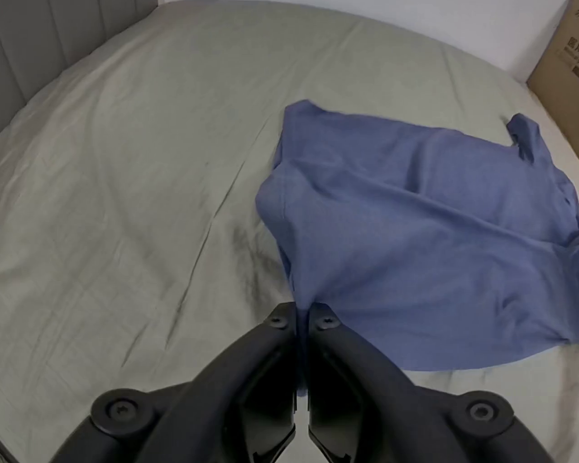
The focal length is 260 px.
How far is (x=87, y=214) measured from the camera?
0.22m

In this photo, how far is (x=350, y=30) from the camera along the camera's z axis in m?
0.51

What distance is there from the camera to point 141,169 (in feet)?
0.83

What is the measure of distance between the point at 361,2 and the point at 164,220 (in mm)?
874

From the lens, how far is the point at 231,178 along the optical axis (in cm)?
26.0

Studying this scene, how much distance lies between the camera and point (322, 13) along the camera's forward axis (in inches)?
22.31

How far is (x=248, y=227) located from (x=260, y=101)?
7.71 inches

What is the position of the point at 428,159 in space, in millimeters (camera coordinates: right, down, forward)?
(171, -85, 277)

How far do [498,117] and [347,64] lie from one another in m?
0.36

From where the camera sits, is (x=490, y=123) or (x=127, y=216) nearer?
(x=127, y=216)

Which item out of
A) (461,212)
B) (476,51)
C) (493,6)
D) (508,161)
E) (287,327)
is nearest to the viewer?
(287,327)

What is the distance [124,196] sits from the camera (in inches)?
9.31

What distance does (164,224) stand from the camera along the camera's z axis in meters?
0.23

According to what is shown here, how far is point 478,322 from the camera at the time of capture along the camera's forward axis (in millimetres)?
192

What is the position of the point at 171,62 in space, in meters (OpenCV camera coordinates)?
(-0.222, -0.299, 0.367)

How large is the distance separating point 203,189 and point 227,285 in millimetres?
102

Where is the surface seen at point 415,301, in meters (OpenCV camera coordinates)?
(0.103, 0.061, 0.194)

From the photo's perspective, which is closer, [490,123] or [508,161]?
[508,161]

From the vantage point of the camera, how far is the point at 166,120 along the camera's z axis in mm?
292

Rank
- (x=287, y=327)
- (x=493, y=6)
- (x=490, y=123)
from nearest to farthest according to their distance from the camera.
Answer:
1. (x=287, y=327)
2. (x=490, y=123)
3. (x=493, y=6)

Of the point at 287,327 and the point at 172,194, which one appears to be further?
the point at 172,194

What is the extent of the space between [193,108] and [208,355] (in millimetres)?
297

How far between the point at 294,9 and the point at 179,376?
34.16 inches
